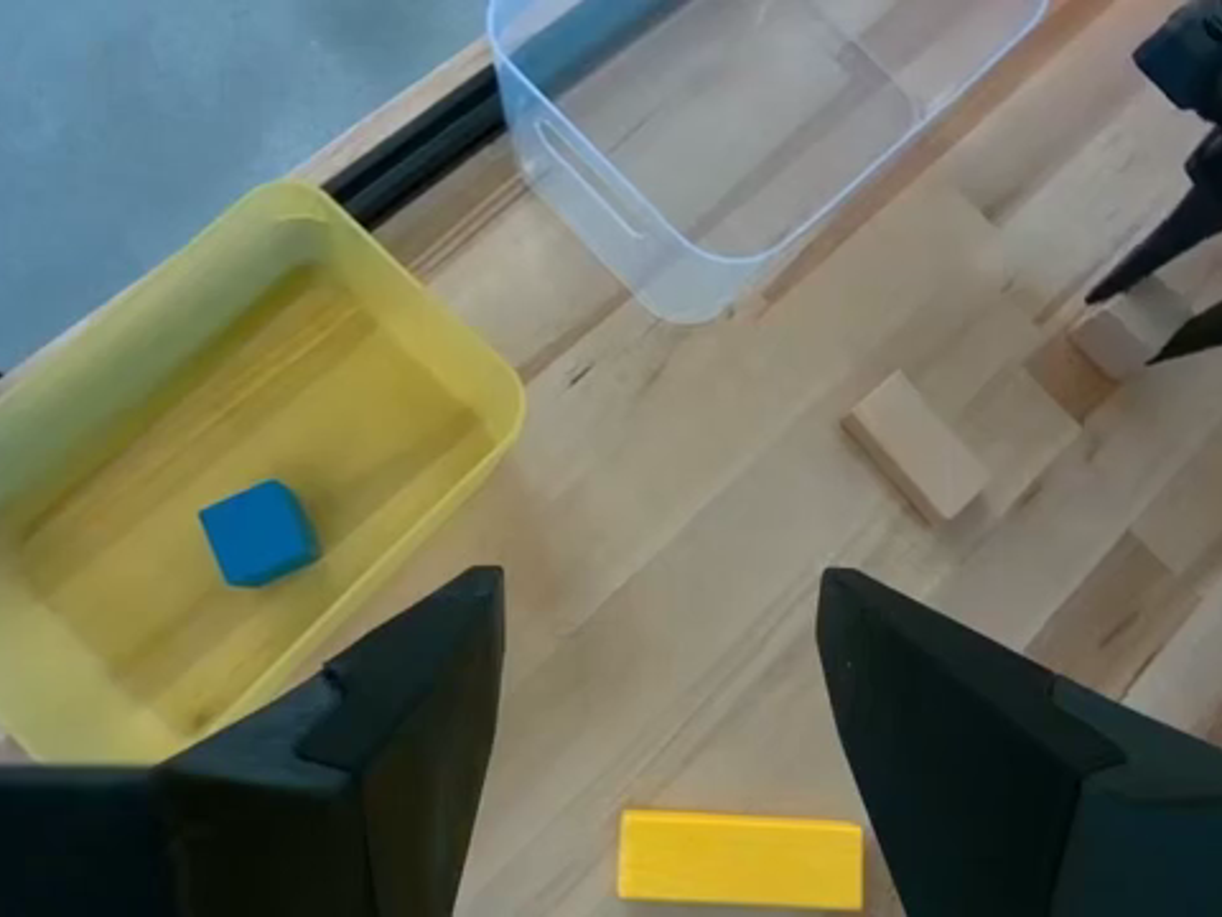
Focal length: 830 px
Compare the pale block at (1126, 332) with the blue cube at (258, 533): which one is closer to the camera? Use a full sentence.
Of the pale block at (1126, 332) and the blue cube at (258, 533), nearest the camera position is the blue cube.
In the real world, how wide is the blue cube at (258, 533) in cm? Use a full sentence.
The estimated width of the blue cube at (258, 533) is 3.3 cm.
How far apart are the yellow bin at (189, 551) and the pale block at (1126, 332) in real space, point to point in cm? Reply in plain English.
Straight-line distance, the yellow bin at (189, 551) to the pale block at (1126, 332): 40.6 cm.
